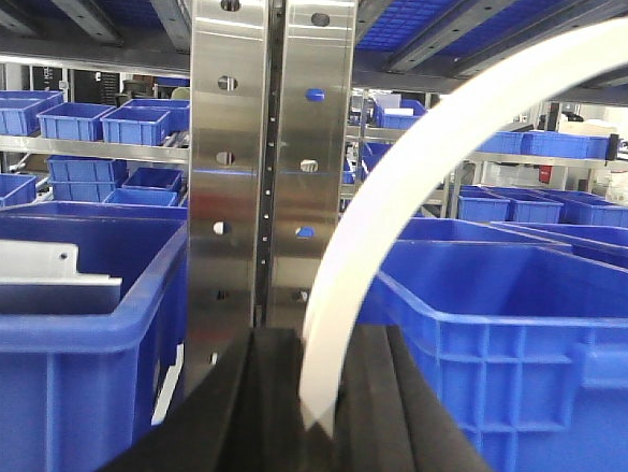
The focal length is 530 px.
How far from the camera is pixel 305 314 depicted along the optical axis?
41.1 centimetres

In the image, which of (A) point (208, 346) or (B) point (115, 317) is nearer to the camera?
(B) point (115, 317)

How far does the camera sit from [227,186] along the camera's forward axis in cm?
34.0

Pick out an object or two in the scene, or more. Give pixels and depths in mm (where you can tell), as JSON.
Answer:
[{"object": "PVC pipe", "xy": [349, 268], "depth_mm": 101}, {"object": "perforated steel post", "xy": [266, 138]}]

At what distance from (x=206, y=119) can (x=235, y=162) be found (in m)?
0.032

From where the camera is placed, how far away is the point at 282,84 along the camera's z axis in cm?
33.2

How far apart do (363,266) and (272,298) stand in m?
0.276

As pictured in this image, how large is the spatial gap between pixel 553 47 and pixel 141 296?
0.964 feet

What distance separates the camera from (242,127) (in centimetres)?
33.0

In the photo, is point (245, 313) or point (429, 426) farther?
point (245, 313)

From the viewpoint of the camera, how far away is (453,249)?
0.790 metres

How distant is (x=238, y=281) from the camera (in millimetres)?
360

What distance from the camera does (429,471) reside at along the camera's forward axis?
72 mm

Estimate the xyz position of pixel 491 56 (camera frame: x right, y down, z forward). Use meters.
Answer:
(0.311, -0.315, 0.920)

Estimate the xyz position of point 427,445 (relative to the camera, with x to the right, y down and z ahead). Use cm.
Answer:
(1.6, 3.0, 7.7)

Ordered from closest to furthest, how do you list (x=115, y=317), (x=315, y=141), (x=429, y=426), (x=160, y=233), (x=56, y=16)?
(x=429, y=426)
(x=115, y=317)
(x=315, y=141)
(x=160, y=233)
(x=56, y=16)

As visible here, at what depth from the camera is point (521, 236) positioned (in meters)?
0.906

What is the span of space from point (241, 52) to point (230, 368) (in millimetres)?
258
